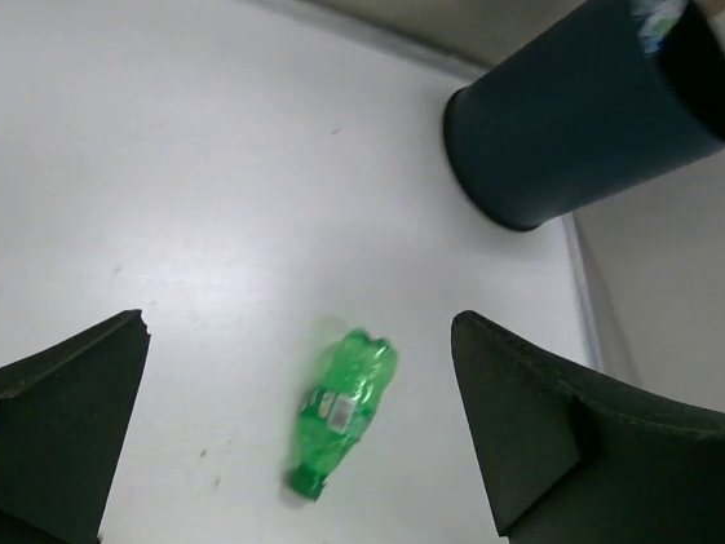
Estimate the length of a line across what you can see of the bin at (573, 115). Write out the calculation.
Real span ~ 20.6 cm
Edges: (548, 30), (627, 188)
Apparent span = sqrt((627 - 548)**2 + (188 - 30)**2) = 177 px
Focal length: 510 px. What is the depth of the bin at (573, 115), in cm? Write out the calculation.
Distance = focal length * real span / apparent span = 510 * 20.6 / 177 = 59.4 cm
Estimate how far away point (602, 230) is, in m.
0.812
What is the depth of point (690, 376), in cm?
69.1
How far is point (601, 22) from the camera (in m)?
0.514
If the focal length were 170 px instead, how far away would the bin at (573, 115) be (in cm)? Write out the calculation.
Distance = focal length * real span / apparent span = 170 * 20.6 / 177 = 19.8 cm
